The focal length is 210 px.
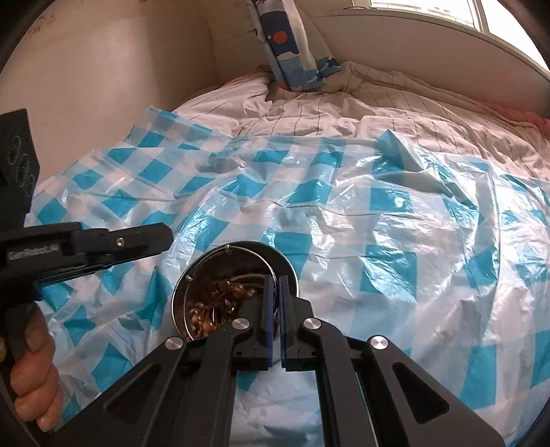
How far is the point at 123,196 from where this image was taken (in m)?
0.324

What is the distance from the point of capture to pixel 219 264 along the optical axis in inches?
6.76

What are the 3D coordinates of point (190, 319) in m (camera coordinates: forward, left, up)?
(0.139, 0.064, -0.071)

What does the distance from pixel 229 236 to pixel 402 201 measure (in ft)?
0.732

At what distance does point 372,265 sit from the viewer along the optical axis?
183 millimetres

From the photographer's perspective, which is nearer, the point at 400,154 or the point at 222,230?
the point at 222,230

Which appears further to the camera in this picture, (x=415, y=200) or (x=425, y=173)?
(x=425, y=173)

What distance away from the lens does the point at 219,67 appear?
89.5 cm

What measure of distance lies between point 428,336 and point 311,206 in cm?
19.6

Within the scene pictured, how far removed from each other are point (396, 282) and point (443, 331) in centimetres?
6.8

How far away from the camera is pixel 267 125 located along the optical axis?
52.5 centimetres

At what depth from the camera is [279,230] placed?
0.789 ft

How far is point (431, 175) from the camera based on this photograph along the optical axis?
0.849ft

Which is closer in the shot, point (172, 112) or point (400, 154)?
point (400, 154)

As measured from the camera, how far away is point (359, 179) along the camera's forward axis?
30.0 cm

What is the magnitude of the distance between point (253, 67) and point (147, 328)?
3.595 feet

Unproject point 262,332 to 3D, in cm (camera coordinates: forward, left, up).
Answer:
(7.5, 0.5, -4.2)

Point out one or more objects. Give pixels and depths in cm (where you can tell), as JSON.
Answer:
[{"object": "blue pillow", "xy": [292, 43]}, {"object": "blue-and-white plastic sheet", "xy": [379, 240], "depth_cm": 20.3}, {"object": "brown bead bracelet", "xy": [220, 299]}, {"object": "round metal bowl", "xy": [240, 245], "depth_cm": 17.5}]
